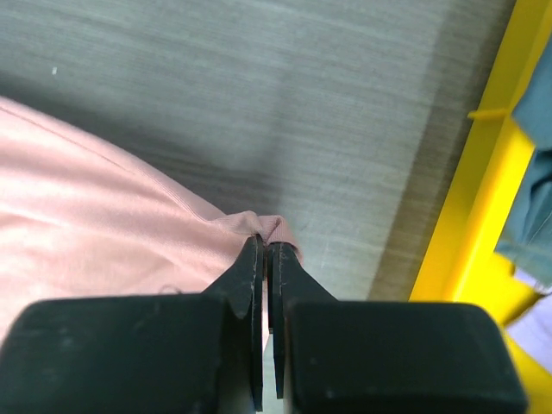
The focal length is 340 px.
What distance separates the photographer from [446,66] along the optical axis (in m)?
0.202

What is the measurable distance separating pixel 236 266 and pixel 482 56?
0.655 feet

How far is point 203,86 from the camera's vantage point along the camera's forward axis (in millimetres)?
199

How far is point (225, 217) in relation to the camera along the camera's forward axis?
0.180 metres

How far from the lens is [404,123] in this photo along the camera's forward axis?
20.8 cm

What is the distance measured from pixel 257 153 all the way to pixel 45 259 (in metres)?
0.144

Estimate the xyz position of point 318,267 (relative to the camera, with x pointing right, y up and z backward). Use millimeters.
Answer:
(27, -40, -224)

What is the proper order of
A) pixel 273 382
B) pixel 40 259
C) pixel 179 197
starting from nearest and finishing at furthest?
pixel 273 382 → pixel 179 197 → pixel 40 259

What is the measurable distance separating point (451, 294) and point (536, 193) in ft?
0.227

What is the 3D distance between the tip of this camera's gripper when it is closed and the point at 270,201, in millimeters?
68

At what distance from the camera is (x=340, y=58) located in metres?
0.199

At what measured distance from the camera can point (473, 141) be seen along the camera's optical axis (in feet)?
0.645

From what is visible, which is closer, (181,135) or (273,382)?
(273,382)

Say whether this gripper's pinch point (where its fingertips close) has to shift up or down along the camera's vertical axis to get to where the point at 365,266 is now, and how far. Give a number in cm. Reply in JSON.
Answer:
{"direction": "down", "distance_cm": 2.2}

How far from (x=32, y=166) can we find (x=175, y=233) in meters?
0.089

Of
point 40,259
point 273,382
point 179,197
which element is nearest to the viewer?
point 273,382

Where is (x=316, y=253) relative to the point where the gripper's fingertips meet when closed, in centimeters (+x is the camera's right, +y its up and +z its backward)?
(2.8, -1.2, -7.2)

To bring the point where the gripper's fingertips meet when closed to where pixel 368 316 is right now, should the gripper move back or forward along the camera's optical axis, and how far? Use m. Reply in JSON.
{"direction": "back", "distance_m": 0.116}

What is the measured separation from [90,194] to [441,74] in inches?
8.56

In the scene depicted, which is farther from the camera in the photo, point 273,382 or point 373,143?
point 373,143

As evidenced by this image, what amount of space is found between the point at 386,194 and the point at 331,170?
3.9 centimetres

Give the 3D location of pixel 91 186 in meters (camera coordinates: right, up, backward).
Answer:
(-0.104, 0.011, -0.189)

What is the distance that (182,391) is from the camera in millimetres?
29

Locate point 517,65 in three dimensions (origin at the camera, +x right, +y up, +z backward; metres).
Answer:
(0.123, 0.072, -0.170)

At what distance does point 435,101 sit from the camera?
20.6 cm

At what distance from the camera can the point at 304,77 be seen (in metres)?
0.200
